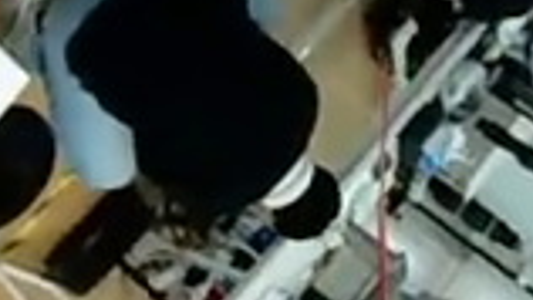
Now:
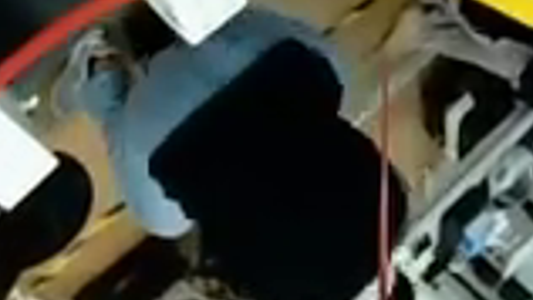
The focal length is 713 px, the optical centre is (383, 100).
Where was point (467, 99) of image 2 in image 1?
[410, 24]
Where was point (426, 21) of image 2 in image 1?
out of view
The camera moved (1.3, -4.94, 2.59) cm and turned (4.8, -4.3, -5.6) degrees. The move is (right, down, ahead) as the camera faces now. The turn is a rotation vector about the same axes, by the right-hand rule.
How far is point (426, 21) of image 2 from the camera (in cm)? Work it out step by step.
Same point in image 1: out of view, so can't triangulate
Depth by eye ≈ 249.7 cm
